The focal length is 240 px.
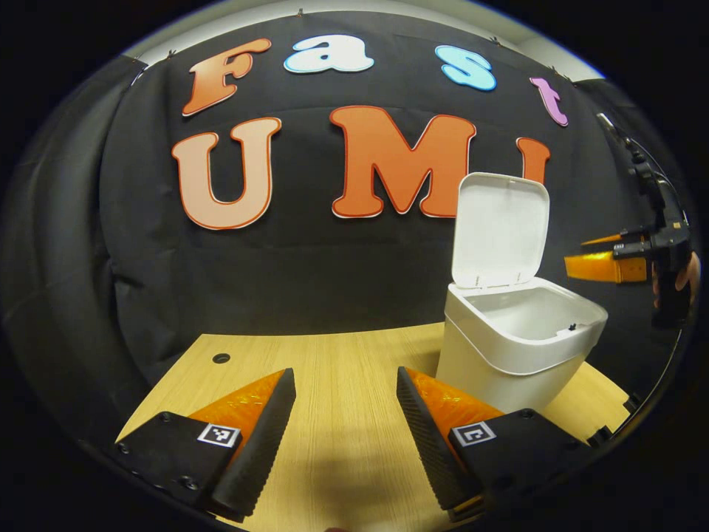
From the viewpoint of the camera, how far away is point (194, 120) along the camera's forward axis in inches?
15.31

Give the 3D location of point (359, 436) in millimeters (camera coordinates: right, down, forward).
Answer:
(14, 367, 341)

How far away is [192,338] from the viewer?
60.1cm

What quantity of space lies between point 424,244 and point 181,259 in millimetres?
661

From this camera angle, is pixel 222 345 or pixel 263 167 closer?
pixel 263 167

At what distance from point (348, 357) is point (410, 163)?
1.892 feet

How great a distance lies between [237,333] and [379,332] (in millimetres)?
439

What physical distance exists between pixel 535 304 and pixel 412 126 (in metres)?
0.509

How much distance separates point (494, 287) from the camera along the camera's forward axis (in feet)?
1.159

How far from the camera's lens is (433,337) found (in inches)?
25.64

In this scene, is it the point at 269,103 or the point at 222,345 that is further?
the point at 222,345

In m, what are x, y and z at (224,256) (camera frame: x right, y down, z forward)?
(-0.330, -0.029, 0.539)

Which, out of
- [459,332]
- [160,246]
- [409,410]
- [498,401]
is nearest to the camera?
[409,410]

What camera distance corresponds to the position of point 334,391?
46.7 cm

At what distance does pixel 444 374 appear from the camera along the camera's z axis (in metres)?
0.349

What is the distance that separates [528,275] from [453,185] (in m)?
0.314

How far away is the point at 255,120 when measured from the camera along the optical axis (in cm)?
41.7

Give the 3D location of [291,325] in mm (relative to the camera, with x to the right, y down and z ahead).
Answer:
(-182, 195, 645)

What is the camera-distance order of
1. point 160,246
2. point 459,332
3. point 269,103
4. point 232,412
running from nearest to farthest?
point 232,412
point 459,332
point 269,103
point 160,246

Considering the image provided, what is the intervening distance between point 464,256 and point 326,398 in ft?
1.413

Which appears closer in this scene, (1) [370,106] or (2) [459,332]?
(2) [459,332]

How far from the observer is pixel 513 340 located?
184 millimetres

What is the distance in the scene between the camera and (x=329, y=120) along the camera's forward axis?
44.3 centimetres
